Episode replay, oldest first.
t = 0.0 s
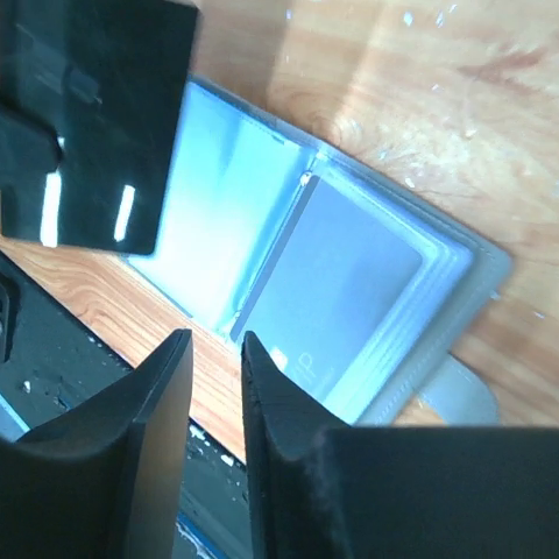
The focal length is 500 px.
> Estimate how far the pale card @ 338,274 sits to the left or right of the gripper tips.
4.5 centimeters to the right.
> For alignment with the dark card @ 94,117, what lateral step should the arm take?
3.5 centimeters to the left.
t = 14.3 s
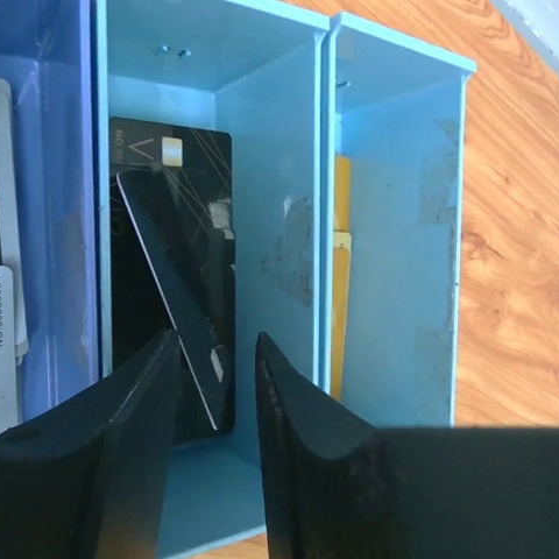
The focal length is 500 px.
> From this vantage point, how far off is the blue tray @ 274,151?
~18.9 centimeters.
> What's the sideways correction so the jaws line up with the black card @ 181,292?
1.5 centimeters to the left.
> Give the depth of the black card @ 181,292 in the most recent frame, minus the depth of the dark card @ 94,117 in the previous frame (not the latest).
5.5 centimeters.
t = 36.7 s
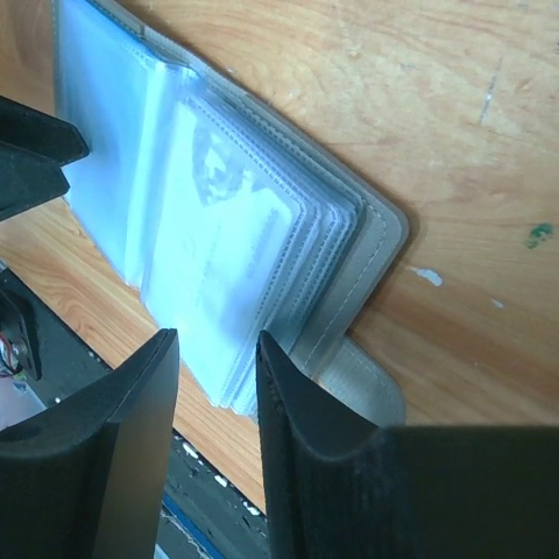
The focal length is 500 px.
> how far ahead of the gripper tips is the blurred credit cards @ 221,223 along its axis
~2.3 centimeters.
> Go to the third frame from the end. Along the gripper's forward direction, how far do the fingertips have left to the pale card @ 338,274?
~4.0 centimeters.
